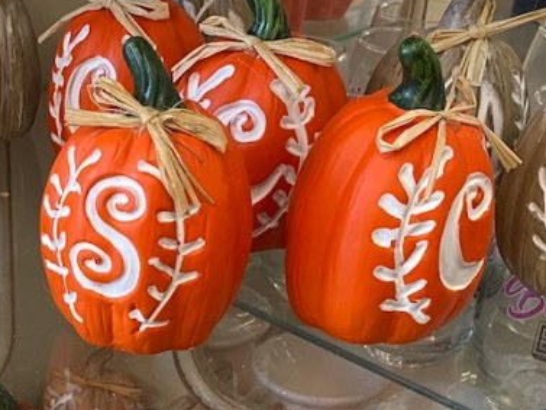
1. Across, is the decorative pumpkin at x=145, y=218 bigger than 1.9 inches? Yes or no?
yes
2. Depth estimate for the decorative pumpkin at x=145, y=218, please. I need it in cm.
86.6
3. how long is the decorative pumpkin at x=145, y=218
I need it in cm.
14.8
